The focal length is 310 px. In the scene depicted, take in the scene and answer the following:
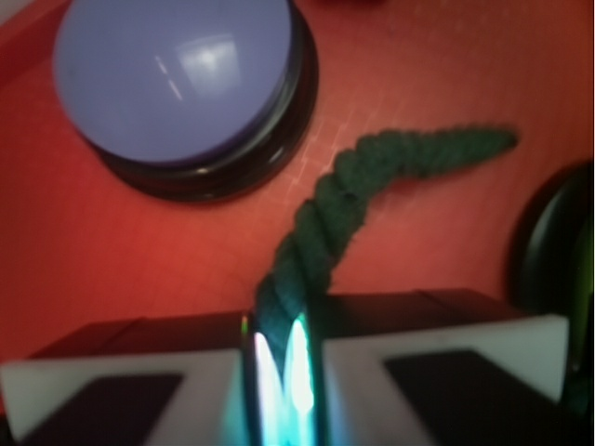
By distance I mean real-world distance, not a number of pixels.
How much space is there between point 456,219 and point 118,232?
0.435 feet

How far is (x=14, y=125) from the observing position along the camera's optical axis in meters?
0.125

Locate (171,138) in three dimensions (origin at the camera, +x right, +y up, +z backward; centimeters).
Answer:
(-3.1, 2.5, -8.6)

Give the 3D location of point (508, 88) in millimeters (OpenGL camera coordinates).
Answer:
(88, 54, -111)

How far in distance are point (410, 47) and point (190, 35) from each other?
83 millimetres

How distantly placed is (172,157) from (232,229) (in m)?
0.040

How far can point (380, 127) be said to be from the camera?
4.52 inches

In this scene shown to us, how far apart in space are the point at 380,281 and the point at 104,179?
117 millimetres

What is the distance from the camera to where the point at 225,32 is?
0.083 m

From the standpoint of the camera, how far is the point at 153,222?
0.398 ft

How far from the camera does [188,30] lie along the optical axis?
0.274 feet

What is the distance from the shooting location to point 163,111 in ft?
0.279

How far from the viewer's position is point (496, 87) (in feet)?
0.367

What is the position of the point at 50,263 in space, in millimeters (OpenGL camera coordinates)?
(-99, -15, -125)

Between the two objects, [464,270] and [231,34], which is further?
[464,270]

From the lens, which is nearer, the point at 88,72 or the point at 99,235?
the point at 88,72

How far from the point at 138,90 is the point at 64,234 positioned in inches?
3.02

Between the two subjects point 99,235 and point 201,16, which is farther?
point 99,235

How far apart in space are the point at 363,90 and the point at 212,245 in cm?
8.3

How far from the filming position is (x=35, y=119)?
0.410 ft

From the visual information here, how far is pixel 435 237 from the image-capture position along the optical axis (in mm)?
113
